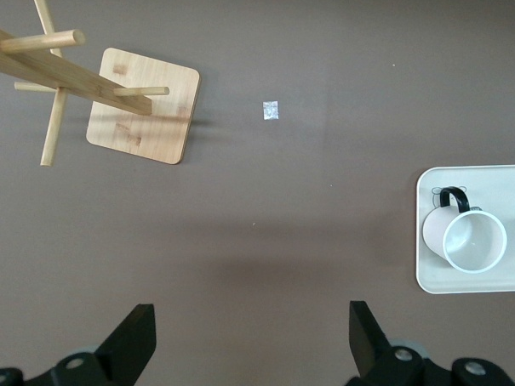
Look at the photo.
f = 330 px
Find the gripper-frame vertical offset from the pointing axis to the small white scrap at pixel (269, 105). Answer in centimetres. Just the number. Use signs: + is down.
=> -16.0
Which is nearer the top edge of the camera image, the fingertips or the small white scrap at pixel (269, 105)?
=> the small white scrap at pixel (269, 105)
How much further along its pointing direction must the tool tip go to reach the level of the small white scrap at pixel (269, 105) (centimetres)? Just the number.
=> 39.9
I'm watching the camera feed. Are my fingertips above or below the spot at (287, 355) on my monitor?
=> above
